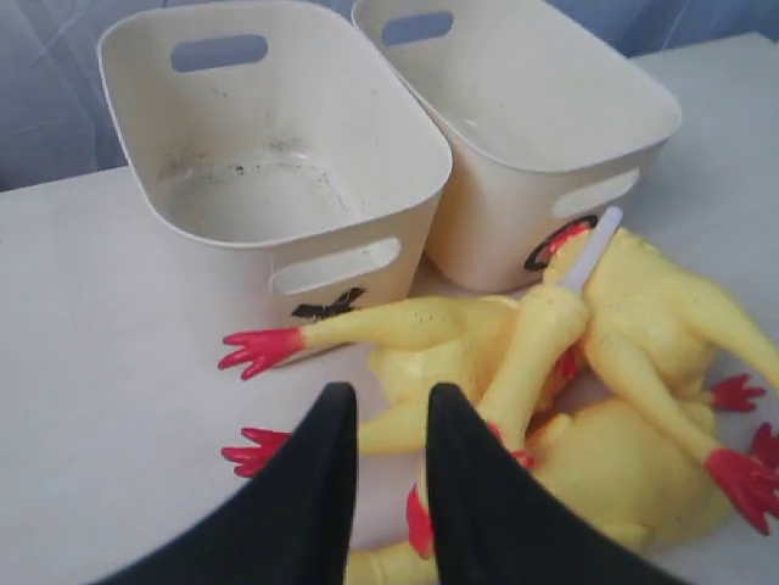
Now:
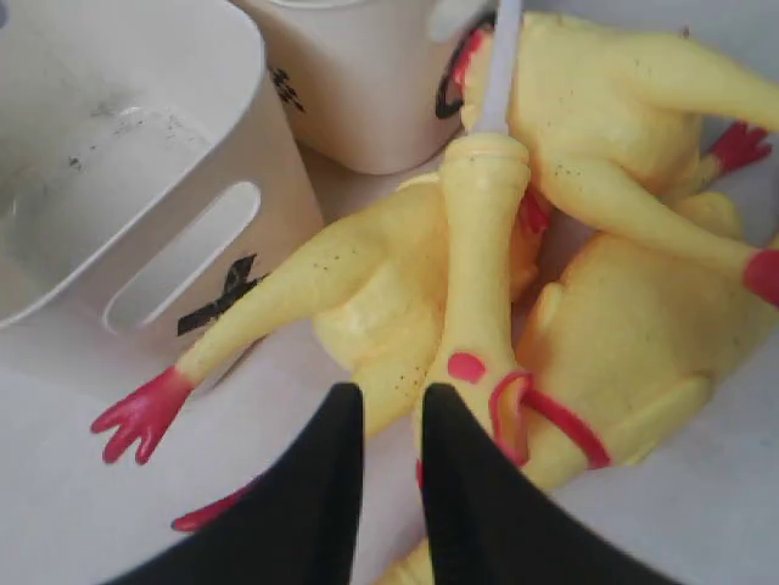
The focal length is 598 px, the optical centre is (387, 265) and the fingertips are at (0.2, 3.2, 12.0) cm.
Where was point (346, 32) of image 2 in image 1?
[502, 184]
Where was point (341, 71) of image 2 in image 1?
[479, 207]
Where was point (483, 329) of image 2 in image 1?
[511, 414]
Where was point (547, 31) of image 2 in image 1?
[631, 245]
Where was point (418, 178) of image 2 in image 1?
[499, 298]
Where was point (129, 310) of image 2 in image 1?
[284, 280]
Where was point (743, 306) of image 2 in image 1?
[694, 495]
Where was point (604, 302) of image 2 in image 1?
[599, 443]
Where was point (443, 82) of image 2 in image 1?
[540, 246]
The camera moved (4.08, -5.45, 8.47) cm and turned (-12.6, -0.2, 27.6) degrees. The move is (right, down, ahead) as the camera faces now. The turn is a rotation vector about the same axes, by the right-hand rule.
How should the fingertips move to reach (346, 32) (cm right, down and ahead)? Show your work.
In image 1: (502, 184)
Lens distortion: small
Without the rotation = (502, 184) rotated by (12.6, 0.2, -27.6) degrees = (425, 0)
Shift in x = 425 - 346 = 79 px
Pixels from centre = 425 - 387 = 38 px
Depth = (focal length · move right - pixels from centre · move ahead) / shift = (598 · 4.08 - 38 · 8.47) / 79 = (2439.84 - 321.86) / 79 = 2117.98 / 79 = 26.8 cm
Right of the camera = (x - centre x) · depth / focal length = (346 - 387) · 26.8 / 598 = -1.8 cm
Down from the camera = (y - centre y) · depth / focal length = (32 - 265) · 26.8 / 598 = -10.4 cm
From the fingertips = (right, down, depth) - fingertips = (-1.8, -10.4, 26.8) - (0.2, 3.2, 12.0) = (-2.0, -13.6, 14.8) cm
Is that point where the fingertips would close? no
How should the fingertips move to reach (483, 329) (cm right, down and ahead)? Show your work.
In image 1: (511, 414)
Lens distortion: small
Without the rotation = (511, 414) rotated by (12.6, 0.2, -27.6) degrees = (534, 212)
Shift in y = 212 - 329 = -117 px
Pixels from centre = 212 - 265 = -53 px
Depth = (focal length · move down - pixels from centre · move ahead) / shift = (598 · (-5.45) - (-53) · 8.47) / (-117) = (-3259.1 - (-448.91)) / (-117) = -2810.19 / (-117) = 24.0 cm
Right of the camera = (x - centre x) · depth / focal length = (483 - 387) · 24.0 / 598 = 3.9 cm
Down from the camera = (y - centre y) · depth / focal length = (329 - 265) · 24.0 / 598 = 2.6 cm
From the fingertips = (right, down, depth) - fingertips = (3.9, 2.6, 24.0) - (0.2, 3.2, 12.0) = (3.7, -0.6, 12.0) cm
Is that point where the fingertips would close? no
